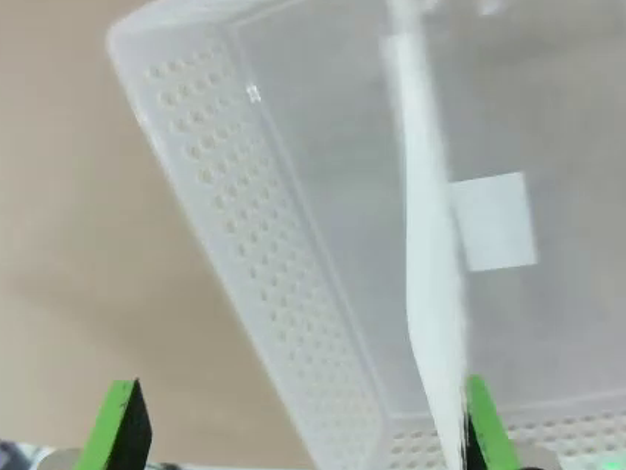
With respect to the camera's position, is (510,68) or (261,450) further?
(261,450)

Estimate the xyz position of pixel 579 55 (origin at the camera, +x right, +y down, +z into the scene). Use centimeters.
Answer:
(11.5, -7.8, 20.3)

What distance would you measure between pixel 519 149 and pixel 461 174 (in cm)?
3.0

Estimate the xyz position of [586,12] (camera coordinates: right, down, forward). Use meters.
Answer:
(0.117, -0.095, 0.194)

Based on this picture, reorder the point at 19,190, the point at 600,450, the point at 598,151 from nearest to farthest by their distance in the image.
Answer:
the point at 598,151 → the point at 600,450 → the point at 19,190

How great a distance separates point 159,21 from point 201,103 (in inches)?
1.86

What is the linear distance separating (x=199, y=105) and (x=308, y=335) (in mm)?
126

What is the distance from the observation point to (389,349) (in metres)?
0.31

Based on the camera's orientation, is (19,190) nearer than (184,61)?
No

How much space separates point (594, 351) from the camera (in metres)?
0.27

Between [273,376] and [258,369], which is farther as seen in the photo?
[258,369]

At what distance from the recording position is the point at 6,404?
53.1 cm

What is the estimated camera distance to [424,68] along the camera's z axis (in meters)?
0.23

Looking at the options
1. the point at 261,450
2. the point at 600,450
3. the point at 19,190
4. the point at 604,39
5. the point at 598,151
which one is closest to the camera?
the point at 604,39

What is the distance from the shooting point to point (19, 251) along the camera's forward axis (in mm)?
382

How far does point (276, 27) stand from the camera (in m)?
0.24

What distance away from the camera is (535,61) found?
0.21 metres

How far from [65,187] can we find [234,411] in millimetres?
204

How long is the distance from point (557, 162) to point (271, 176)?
138mm

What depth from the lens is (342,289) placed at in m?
0.30

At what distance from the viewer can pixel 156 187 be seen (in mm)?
309

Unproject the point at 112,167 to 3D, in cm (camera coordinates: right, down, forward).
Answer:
(-12.3, -4.2, 31.2)

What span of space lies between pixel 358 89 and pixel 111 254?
0.21 m
